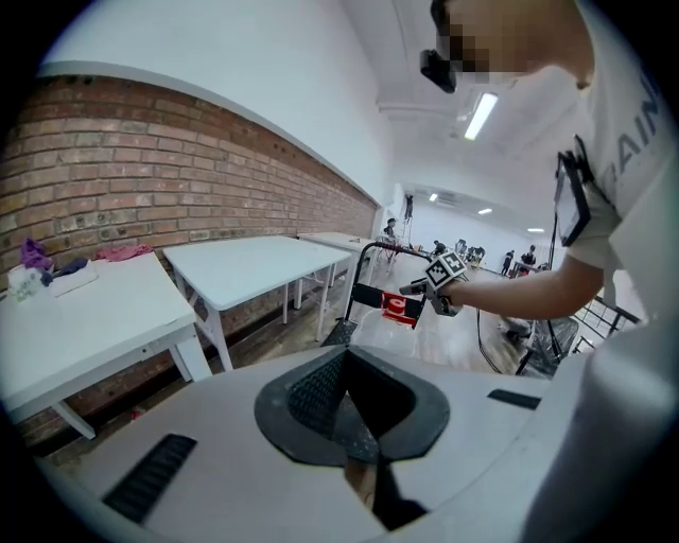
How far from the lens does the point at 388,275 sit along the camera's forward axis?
3274 millimetres

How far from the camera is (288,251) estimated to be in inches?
30.69

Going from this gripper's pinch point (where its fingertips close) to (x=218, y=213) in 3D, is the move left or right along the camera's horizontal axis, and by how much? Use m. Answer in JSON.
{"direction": "left", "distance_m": 0.663}

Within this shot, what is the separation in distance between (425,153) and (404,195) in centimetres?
191.1

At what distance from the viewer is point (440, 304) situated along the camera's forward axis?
1.302ft

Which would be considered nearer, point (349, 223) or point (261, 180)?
point (261, 180)

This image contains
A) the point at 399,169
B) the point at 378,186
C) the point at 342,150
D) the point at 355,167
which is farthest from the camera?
the point at 399,169

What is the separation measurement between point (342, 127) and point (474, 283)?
5.452 feet

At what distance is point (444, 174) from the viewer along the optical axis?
2869 millimetres

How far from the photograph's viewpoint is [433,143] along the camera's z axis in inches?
108.72

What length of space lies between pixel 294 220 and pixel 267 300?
0.710 meters

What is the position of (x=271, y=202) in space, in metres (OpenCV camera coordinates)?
(-0.488, -0.471, 1.010)

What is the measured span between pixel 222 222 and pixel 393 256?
3.956m

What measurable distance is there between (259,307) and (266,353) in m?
0.368

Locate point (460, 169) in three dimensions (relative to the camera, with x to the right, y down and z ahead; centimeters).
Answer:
(258.2, -219.4, 267.4)

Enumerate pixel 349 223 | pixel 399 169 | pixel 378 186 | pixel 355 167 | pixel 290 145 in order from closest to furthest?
pixel 290 145 < pixel 355 167 < pixel 349 223 < pixel 378 186 < pixel 399 169

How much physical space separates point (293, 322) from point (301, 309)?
0.775ft

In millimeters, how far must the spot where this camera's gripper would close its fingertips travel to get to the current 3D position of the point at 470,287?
376

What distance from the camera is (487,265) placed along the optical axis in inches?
162.16

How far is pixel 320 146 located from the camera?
1.075m

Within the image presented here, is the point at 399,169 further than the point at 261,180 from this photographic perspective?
Yes

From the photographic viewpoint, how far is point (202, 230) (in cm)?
65.0

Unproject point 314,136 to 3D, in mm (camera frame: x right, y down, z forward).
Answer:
(-199, -980, 968)

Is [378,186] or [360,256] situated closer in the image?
[360,256]

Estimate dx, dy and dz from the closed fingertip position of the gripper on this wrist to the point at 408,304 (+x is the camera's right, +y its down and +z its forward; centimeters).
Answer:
(44.5, 18.3, 91.7)

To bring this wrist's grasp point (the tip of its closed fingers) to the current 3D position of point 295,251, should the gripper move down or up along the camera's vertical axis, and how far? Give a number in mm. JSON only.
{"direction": "up", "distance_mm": 147}

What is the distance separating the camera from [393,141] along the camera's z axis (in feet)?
9.634
